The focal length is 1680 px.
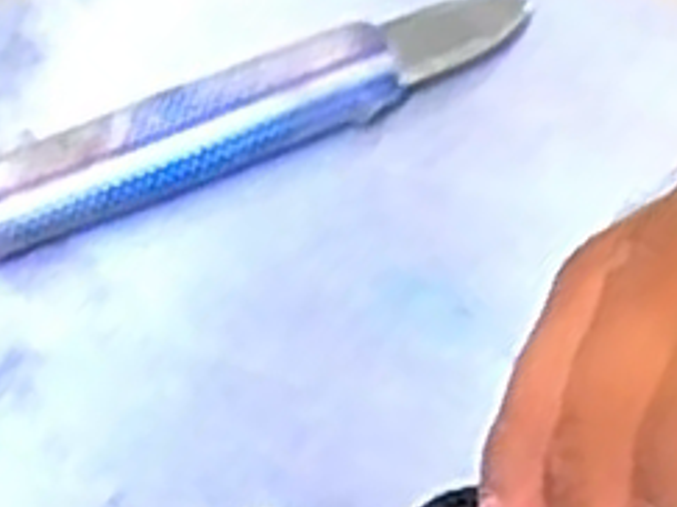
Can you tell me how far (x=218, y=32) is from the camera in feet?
1.48

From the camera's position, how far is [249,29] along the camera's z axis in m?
0.45

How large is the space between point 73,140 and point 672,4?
167 mm

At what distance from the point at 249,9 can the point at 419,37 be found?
48mm

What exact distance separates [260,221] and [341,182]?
2.4 cm

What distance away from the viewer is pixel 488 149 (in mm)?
445

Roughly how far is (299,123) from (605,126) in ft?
0.27

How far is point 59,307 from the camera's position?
0.42 metres

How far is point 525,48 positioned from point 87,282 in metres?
0.13

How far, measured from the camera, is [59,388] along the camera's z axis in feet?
1.36

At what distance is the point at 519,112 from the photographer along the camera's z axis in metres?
0.45

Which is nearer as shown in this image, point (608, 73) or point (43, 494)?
point (43, 494)

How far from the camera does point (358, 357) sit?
1.380ft

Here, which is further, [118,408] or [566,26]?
[566,26]

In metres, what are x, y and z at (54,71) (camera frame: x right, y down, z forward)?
(-0.077, -0.049, 0.447)

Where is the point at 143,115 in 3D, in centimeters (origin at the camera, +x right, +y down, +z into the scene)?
(-5.1, -3.6, 43.2)

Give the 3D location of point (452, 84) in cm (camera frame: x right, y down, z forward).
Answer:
(3.1, -4.5, 44.8)

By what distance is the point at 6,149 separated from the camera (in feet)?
1.44

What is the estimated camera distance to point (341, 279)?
0.43 m

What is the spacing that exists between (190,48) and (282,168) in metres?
0.05
